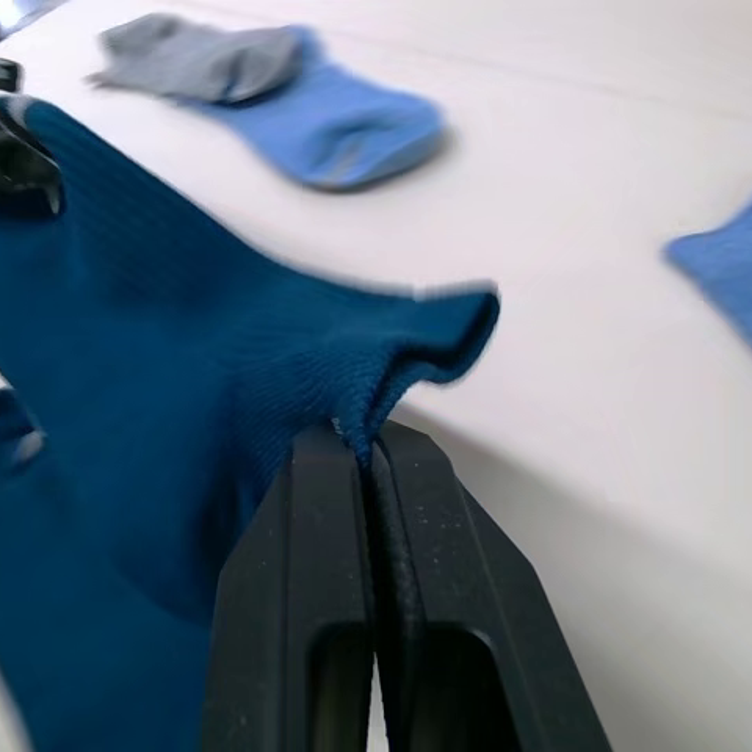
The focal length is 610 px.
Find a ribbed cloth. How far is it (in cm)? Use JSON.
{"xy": [157, 317], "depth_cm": 16.0}
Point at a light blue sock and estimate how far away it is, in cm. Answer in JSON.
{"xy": [339, 132], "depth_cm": 31.5}
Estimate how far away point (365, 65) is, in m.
0.37
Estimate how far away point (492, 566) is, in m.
0.06
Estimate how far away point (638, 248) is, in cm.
22.9
